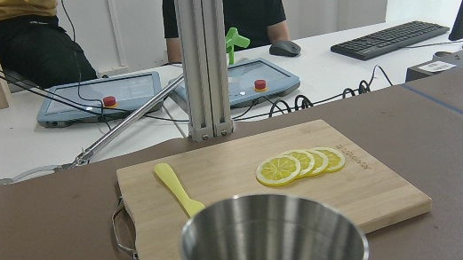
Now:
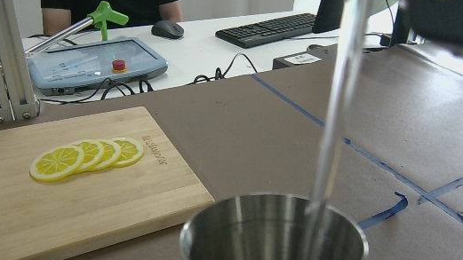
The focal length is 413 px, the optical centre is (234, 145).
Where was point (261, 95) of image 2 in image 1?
[421, 103]
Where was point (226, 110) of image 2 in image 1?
[394, 119]
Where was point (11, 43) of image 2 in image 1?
[219, 70]
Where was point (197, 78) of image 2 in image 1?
[345, 91]
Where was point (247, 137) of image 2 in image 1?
[427, 143]
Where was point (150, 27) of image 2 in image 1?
[268, 48]
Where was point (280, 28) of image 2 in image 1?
[394, 38]
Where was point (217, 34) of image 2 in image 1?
[332, 48]
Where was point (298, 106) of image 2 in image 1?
[462, 112]
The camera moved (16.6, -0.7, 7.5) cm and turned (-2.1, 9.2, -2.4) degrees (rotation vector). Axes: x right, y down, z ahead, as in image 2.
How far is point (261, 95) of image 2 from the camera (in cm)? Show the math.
Same point in image 1: (421, 103)
Lens distortion: small
Without the rotation = (421, 103) rotated by (2.1, -9.2, 2.4) degrees = (348, 97)
Parallax in x = 348 - 261 = 87 px
Pixels from centre = 348 - 234 = 114 px
Depth = (focal length * move right - pixels from centre * move ahead) / parallax = (413 * 16.6 - 114 * 7.5) / 87 = (6855.8 - 855) / 87 = 6000.8 / 87 = 69.0 cm
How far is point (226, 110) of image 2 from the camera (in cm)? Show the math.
Same point in image 1: (394, 119)
Lens distortion: small
Without the rotation = (394, 119) rotated by (2.1, -9.2, 2.4) degrees = (323, 110)
Parallax in x = 323 - 226 = 97 px
Pixels from centre = 323 - 234 = 89 px
Depth = (focal length * move right - pixels from centre * move ahead) / parallax = (413 * 16.6 - 89 * 7.5) / 97 = (6855.8 - 667.5) / 97 = 6188.3 / 97 = 63.8 cm
